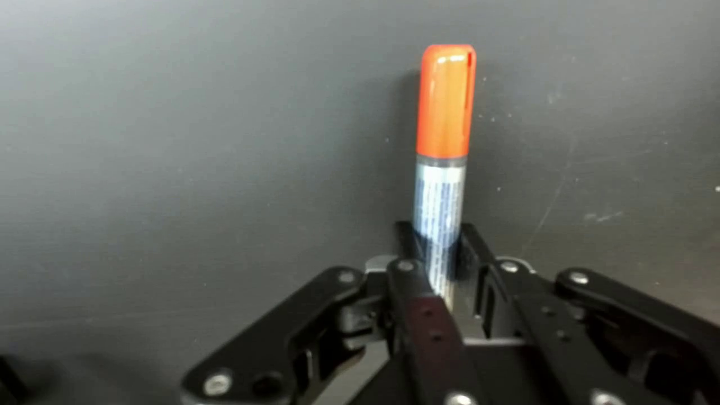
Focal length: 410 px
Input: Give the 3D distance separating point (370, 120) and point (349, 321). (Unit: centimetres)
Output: My estimate is 8.9 centimetres.
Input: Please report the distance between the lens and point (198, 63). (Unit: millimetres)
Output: It's about 165 millimetres away.
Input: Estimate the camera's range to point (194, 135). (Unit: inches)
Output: About 6.9 inches.
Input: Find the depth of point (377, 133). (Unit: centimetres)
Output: About 17.5 centimetres.
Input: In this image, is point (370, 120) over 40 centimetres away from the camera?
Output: no
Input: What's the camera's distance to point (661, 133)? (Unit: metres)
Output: The depth is 0.176 metres.
